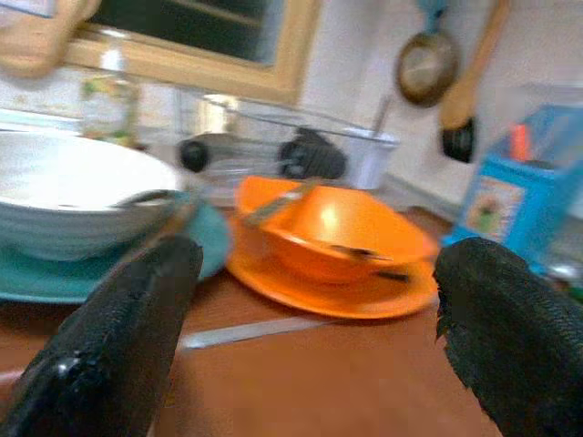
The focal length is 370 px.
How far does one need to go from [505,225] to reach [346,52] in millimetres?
566

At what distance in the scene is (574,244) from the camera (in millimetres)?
520

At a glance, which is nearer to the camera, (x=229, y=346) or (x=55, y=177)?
(x=229, y=346)

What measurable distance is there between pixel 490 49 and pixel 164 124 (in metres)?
0.600

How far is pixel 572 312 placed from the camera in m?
0.062

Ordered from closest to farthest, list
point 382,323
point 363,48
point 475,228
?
1. point 382,323
2. point 475,228
3. point 363,48

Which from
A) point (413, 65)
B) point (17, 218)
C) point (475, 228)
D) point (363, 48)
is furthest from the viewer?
point (363, 48)

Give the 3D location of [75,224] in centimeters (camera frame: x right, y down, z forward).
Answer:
(-12.9, 0.7, 22.0)

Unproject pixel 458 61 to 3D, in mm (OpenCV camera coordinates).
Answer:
(318, -285, 679)

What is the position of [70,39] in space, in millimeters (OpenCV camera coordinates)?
(-362, -288, 604)

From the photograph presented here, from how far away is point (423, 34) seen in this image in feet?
2.342

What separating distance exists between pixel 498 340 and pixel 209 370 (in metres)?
0.198

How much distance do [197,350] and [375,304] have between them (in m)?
0.161

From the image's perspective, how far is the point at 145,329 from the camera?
6.6cm

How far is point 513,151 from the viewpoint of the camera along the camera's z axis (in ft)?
1.698

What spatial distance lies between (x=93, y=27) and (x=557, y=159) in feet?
2.503

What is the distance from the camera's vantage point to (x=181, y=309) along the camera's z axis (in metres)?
0.087

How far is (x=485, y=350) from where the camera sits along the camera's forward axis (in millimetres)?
77

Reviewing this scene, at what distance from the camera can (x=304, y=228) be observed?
42.3 cm

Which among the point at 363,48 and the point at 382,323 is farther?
the point at 363,48

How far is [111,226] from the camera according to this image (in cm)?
23.4

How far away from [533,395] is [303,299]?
0.795ft

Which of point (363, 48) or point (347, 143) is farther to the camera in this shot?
point (363, 48)
